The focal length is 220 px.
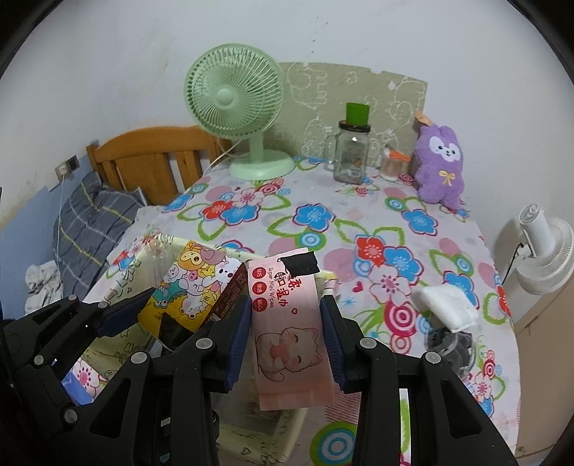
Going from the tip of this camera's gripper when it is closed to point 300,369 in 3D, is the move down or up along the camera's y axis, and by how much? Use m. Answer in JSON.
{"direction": "down", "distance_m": 0.027}

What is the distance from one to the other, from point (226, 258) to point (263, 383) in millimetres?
84

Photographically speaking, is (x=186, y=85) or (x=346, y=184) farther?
(x=346, y=184)

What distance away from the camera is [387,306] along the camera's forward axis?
25.8 cm

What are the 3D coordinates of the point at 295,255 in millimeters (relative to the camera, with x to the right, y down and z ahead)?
(6, 6, 137)

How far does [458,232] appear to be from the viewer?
0.36m

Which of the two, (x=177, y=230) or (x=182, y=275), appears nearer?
(x=182, y=275)

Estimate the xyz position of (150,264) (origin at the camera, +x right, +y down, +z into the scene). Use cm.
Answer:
(-14.6, 2.0, 20.8)

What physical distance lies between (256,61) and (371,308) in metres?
0.44

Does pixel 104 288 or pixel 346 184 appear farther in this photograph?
pixel 346 184

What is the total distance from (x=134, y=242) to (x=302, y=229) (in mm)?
326

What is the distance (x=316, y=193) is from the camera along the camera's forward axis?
460 mm

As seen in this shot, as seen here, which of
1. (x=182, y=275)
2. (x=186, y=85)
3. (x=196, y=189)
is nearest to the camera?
(x=182, y=275)

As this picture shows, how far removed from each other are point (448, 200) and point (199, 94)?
0.60 m

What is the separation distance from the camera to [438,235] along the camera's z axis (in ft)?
1.16

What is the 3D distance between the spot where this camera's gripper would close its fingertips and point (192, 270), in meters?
0.07

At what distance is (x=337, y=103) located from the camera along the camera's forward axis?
49.0cm

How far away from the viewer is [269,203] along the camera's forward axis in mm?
437

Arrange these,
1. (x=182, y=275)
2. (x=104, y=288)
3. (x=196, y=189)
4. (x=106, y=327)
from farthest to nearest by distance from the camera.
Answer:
(x=196, y=189), (x=104, y=288), (x=182, y=275), (x=106, y=327)

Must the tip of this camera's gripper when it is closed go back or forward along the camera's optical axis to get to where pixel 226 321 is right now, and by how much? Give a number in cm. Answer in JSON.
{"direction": "back", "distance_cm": 3.5}

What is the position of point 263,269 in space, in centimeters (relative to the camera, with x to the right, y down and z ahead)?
(-1.3, 1.5, 13.6)

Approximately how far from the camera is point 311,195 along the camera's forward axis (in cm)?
45.5

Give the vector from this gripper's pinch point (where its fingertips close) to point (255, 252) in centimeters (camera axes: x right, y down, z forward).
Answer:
(-4.5, -2.6, 20.7)

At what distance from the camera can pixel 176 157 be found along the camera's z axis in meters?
0.71

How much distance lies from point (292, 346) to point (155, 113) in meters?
0.90

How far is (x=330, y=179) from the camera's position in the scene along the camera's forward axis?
509 mm

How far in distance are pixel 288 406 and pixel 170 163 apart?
0.92 metres
